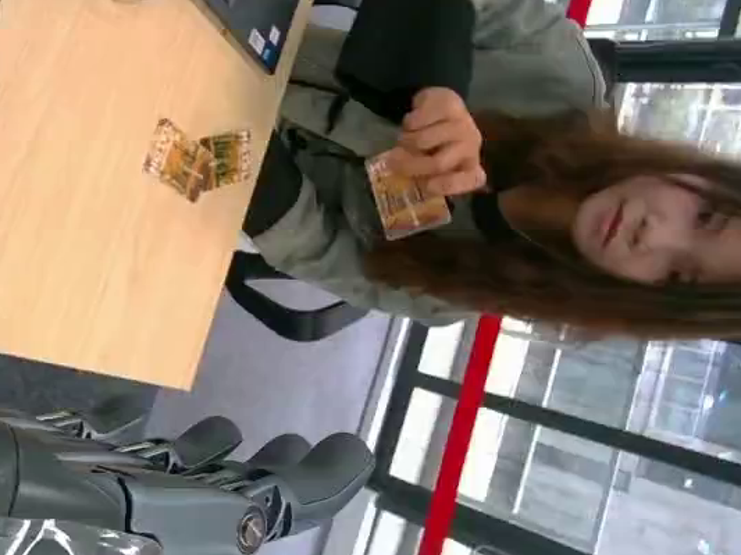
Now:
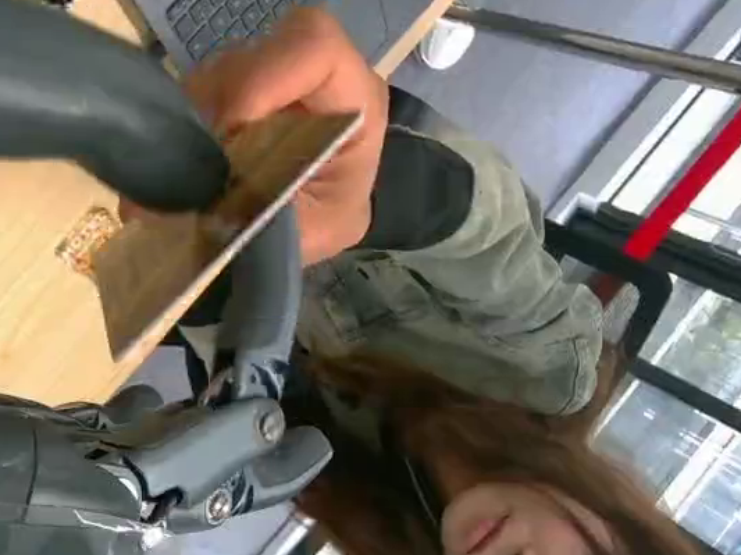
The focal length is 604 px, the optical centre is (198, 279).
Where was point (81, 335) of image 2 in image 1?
[180, 244]
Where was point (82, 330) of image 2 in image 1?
[180, 238]
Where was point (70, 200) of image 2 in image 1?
[143, 117]
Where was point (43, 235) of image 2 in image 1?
[132, 154]
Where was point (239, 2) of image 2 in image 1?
out of view
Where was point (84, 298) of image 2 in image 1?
[174, 207]
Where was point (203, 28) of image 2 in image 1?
out of view
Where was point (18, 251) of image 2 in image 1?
[118, 172]
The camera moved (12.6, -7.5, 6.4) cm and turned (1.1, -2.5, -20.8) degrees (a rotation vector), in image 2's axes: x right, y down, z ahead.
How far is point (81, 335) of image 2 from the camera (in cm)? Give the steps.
Same point in image 1: (180, 244)
Lens distortion: small
Without the rotation = (180, 244) rotated by (-1.1, 2.5, 20.8) degrees = (217, 256)
Parallax in x = 217 - 81 = 136 px
Pixels from centre = 217 - 198 = 19 px
Depth = (focal length * move right - pixels from centre * move ahead) / parallax = (604 * 12.6 - 19 * 6.4) / 136 = (7610.4 - 121.6) / 136 = 7488.8 / 136 = 55.1 cm
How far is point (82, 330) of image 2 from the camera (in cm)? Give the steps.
Same point in image 1: (180, 238)
Lens distortion: small
Without the rotation = (180, 238) rotated by (-1.1, 2.5, 20.8) degrees = (219, 250)
Parallax in x = 219 - 82 = 137 px
Pixels from centre = 219 - 198 = 21 px
Depth = (focal length * move right - pixels from centre * move ahead) / parallax = (604 * 12.6 - 21 * 6.4) / 137 = (7610.4 - 134.4) / 137 = 7476 / 137 = 54.6 cm
